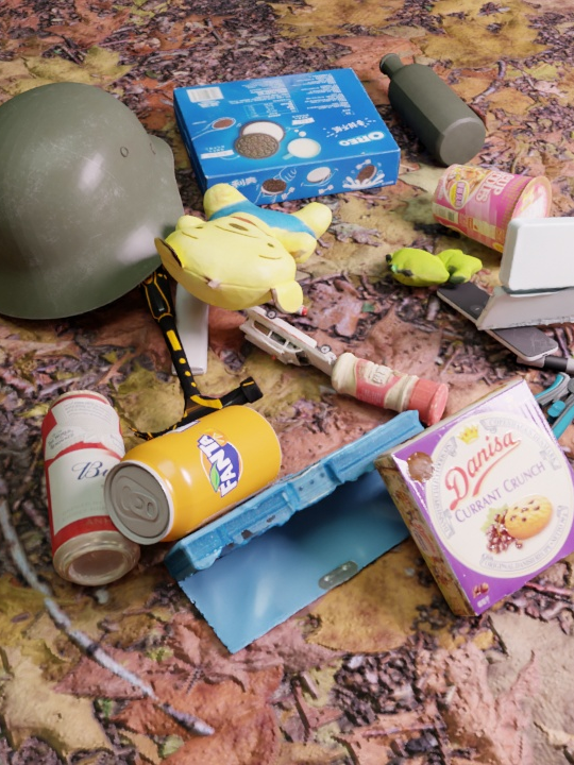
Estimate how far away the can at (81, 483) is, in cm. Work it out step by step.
Edges: (74, 390), (99, 586)
Actual size ≈ 16.5 cm
Size in the image = √((99 - 74)² + (586 - 390)²) = 198 px
Focal length ≈ 980 px
Depth = focal length × actual size / size in the image = 980 × 16.5 / 198 = 81.7 cm
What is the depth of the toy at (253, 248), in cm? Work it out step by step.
Edges: (154, 243), (317, 243)
Actual size ≈ 16.4 cm
Size in the image = 317 - 154 = 163 px
Depth = focal length × actual size / size in the image = 980 × 16.4 / 163 = 98.6 cm
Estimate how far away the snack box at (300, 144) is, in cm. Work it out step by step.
Edges: (187, 152), (387, 128)
Actual size ≈ 24.7 cm
Size in the image = √((387 - 187)² + (152 - 128)²) = 201 px
Depth = focal length × actual size / size in the image = 980 × 24.7 / 201 = 120.4 cm
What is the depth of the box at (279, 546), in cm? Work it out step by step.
Edges: (173, 577), (423, 428)
Actual size ≈ 24.0 cm
Size in the image = √((423 - 173)² + (577 - 428)²) = 291 px
Depth = focal length × actual size / size in the image = 980 × 24.0 / 291 = 80.8 cm
